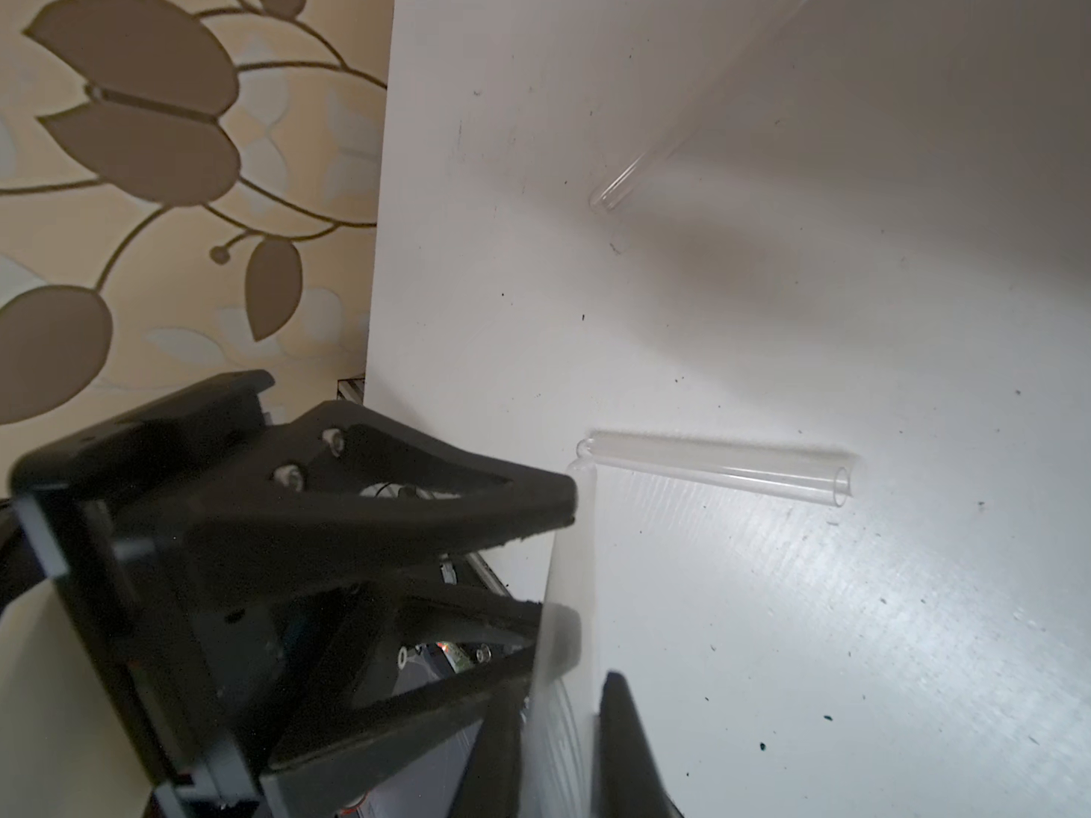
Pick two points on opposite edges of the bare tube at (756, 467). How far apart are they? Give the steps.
Real size: about 14.0 cm
Edges: (585, 439), (850, 483)
Size in pixels = sqrt((850 - 585)^2 + (483 - 439)^2) = 269 px
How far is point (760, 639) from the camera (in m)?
0.23
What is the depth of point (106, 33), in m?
0.39
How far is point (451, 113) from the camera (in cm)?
38.2
